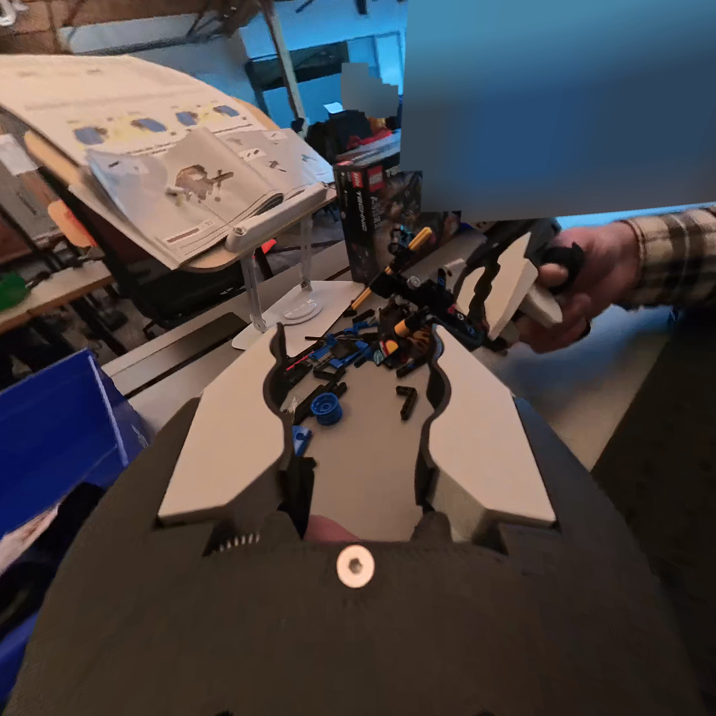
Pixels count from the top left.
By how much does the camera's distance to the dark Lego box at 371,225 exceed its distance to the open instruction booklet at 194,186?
11.2 centimeters
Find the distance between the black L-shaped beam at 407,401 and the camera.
31.5 centimeters
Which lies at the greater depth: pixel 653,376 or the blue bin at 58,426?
The blue bin at 58,426
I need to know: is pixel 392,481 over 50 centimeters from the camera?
No
